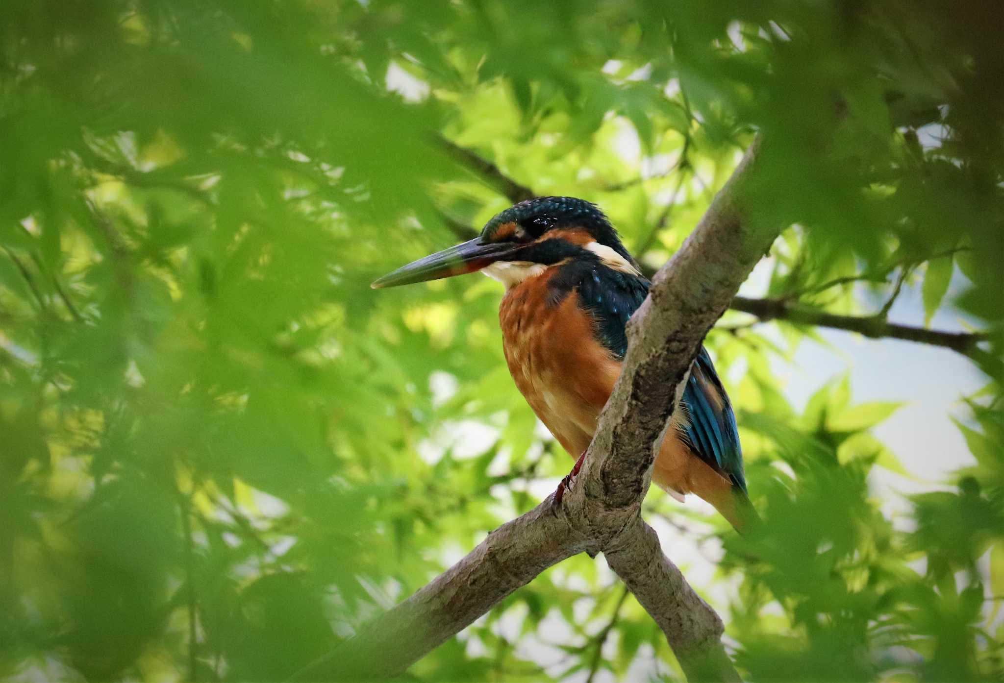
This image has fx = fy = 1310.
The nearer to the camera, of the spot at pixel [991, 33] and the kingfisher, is the spot at pixel [991, 33].
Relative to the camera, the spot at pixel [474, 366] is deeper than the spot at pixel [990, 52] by 30 centimetres.
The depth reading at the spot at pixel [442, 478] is 50 centimetres.
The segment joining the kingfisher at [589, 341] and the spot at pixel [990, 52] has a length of 20 centimetres.
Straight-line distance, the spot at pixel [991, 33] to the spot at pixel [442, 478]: 33 centimetres.
